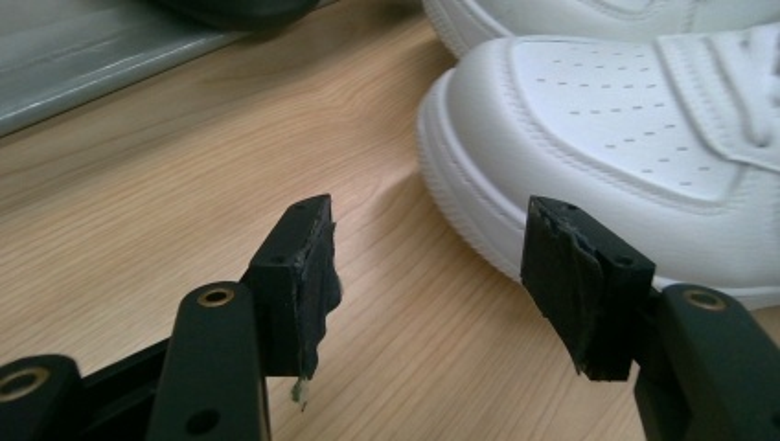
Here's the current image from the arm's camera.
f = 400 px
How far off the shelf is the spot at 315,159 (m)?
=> Approximately 0.000m
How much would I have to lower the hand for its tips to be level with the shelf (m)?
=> Approximately 0.064m
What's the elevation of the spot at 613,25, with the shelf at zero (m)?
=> Approximately 0.072m
